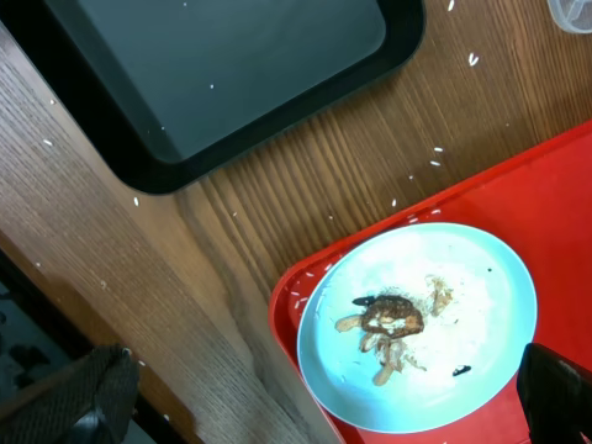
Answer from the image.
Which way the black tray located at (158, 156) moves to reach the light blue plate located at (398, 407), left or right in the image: right.
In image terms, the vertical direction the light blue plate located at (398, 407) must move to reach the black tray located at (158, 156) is up.
